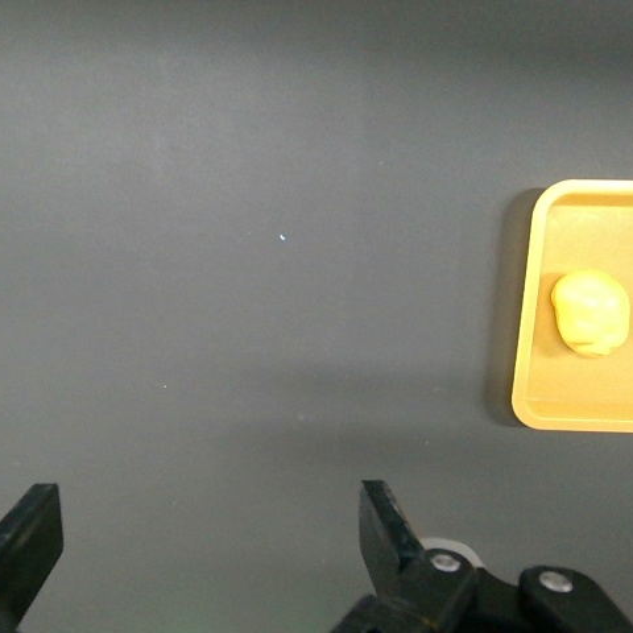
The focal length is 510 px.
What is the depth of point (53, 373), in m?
0.593
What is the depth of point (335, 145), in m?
0.537
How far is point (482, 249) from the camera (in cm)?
54.8
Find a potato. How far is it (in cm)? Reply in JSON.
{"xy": [590, 310], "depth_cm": 51.7}
